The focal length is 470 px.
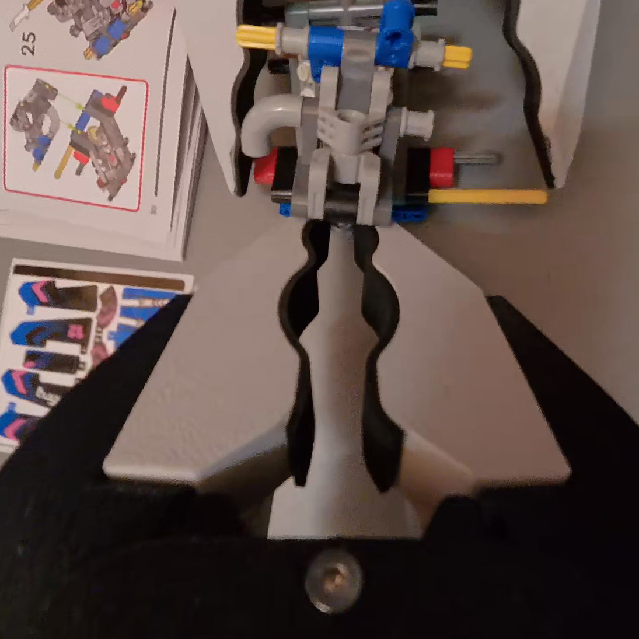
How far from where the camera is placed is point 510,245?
0.17m

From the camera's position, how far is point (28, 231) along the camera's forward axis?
208mm

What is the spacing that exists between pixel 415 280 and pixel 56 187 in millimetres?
171

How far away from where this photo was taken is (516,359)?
0.08m

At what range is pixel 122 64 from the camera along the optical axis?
178mm

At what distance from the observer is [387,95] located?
0.339ft

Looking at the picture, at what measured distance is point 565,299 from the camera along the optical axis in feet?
0.53

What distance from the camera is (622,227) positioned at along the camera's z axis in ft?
0.52

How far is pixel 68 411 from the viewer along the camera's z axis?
0.252ft

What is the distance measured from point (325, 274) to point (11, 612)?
0.452 feet

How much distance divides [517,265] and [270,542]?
0.14 metres

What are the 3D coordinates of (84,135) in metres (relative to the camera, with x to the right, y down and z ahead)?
(-0.096, -0.078, 0.189)

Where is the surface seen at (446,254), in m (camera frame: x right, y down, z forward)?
(0.048, -0.026, 0.171)

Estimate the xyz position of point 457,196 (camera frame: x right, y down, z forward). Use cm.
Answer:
(4.9, -4.4, 15.7)

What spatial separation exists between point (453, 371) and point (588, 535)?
0.094 feet

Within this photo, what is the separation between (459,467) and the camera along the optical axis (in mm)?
68
